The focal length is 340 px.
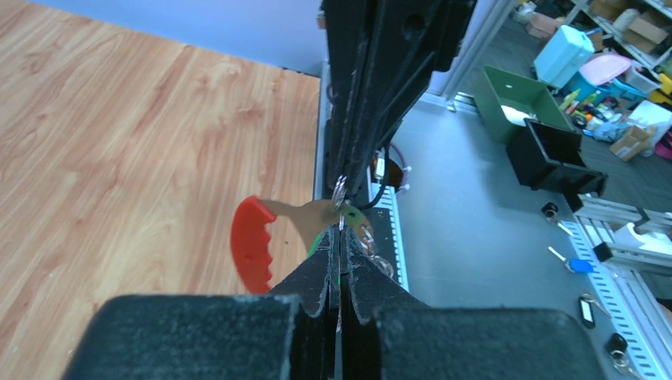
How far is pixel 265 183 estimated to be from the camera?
0.485m

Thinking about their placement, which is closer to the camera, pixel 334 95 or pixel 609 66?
pixel 334 95

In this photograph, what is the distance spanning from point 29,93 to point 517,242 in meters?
0.751

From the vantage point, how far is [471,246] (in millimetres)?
521

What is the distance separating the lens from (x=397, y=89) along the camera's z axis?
15.0cm

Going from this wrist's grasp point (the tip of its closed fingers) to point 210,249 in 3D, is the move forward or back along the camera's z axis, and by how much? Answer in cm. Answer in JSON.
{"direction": "forward", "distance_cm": 25.0}

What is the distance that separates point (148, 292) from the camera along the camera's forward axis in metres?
0.349

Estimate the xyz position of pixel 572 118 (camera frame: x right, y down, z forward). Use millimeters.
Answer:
(2083, -679, 3068)

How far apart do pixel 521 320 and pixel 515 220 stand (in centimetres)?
62.7

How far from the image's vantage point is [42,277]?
1.083 feet

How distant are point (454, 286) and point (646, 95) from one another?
12.925 ft

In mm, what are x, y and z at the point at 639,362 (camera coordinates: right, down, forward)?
(418, 238, 477)

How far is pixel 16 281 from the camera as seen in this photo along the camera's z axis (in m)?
0.321

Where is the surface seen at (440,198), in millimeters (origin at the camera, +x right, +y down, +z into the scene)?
(163, 8, 569)

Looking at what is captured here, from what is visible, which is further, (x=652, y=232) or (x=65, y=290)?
(x=652, y=232)

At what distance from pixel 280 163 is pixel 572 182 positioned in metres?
0.558

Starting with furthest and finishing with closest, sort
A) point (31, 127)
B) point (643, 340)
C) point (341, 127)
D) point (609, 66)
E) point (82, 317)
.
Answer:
point (609, 66), point (643, 340), point (31, 127), point (82, 317), point (341, 127)

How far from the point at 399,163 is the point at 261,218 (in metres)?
0.437

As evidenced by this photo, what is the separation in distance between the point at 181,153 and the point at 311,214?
1.203 feet

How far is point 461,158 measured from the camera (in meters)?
0.661

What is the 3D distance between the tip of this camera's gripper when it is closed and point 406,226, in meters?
0.374

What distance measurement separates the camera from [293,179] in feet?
1.659

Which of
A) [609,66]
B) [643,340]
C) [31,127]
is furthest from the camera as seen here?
[609,66]

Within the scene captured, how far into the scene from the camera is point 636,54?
3.510 meters

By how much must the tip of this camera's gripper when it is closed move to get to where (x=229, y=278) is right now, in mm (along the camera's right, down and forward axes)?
(-125, 78, 235)

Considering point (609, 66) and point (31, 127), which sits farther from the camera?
point (609, 66)

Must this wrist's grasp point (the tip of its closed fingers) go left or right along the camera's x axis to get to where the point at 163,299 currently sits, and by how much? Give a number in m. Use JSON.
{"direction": "left", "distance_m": 0.016}
